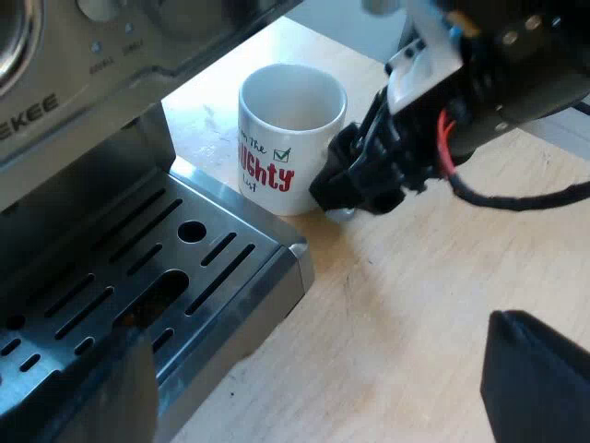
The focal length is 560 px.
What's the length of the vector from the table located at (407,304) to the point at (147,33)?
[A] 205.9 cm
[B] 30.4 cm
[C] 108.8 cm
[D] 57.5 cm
B
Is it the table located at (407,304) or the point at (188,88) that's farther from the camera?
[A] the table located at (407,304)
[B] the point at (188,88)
B
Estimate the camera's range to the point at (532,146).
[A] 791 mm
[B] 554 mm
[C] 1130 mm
B
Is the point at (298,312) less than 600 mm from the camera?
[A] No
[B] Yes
B
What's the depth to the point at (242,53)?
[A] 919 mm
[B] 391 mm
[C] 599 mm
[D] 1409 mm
C
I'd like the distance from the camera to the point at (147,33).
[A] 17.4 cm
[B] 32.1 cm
A
